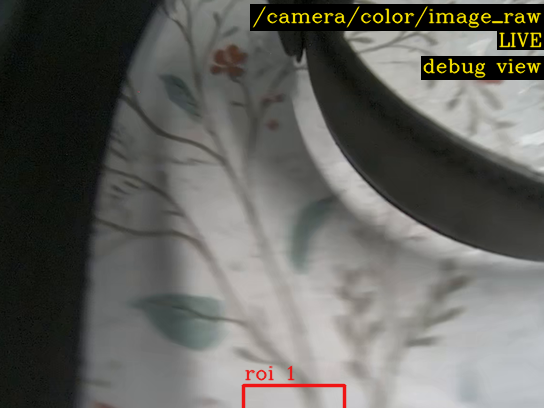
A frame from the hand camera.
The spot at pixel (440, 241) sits three inches from the camera.
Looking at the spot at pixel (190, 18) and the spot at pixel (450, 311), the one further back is the spot at pixel (190, 18).
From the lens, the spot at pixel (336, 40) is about three inches away.
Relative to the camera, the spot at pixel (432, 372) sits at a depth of three inches.
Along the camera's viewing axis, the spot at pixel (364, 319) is three inches out.
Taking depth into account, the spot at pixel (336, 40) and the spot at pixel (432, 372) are three inches apart.
